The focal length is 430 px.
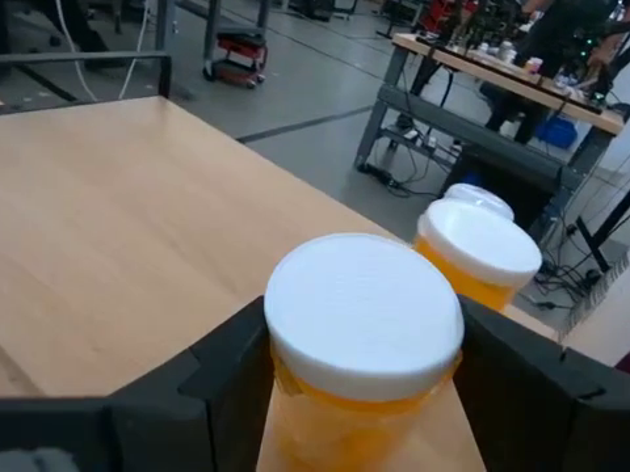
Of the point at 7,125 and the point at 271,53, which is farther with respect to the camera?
the point at 271,53

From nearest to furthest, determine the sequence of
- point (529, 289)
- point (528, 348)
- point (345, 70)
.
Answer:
point (528, 348) → point (529, 289) → point (345, 70)

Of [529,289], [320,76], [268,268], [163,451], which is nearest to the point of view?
[163,451]

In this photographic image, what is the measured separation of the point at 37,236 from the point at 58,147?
0.264 feet

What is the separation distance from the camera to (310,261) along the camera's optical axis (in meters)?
0.100

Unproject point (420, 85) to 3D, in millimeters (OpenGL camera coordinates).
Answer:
(695, 987, -2796)

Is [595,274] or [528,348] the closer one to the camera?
[528,348]

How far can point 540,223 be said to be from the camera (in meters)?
2.105

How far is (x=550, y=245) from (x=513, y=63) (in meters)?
1.101

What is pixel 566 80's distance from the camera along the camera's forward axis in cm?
239.1

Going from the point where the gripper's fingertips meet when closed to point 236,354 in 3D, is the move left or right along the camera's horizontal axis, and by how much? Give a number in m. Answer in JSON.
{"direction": "left", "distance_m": 0.025}

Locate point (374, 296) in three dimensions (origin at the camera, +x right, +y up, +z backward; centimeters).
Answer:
(1.3, -1.3, -9.3)

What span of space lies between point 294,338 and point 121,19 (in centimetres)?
408.0

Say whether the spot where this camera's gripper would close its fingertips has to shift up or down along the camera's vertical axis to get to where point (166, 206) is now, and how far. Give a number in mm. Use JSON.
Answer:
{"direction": "up", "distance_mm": 35}

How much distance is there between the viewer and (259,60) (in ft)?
11.139

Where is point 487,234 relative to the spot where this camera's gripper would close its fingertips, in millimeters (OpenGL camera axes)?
(57, 20, -58)

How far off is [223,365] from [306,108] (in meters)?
3.531

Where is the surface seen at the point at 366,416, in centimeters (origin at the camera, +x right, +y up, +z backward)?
(1.1, -3.8, -8.9)

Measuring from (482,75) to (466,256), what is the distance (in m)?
2.399

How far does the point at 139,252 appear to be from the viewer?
19.5 centimetres

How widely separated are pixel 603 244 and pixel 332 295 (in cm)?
303.3

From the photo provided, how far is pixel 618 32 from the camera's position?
2304 millimetres

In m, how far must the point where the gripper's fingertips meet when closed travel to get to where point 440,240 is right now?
0.065

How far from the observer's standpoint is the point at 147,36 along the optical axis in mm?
3343

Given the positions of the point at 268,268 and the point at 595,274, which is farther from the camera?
the point at 595,274

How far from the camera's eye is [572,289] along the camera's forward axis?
2231mm

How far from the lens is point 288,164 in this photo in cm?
257.6
